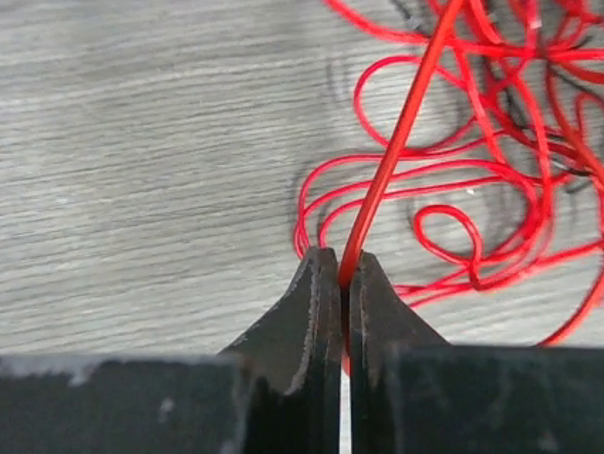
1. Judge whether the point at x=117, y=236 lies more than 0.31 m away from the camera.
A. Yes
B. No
B
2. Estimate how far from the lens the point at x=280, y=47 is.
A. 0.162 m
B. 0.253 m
A
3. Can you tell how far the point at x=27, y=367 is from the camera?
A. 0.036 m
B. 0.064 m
A
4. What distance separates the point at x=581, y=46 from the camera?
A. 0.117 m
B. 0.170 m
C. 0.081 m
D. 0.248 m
B
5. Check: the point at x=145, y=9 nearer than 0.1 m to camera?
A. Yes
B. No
B
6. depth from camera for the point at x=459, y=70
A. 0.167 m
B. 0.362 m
A
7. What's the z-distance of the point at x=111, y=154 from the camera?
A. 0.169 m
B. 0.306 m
A
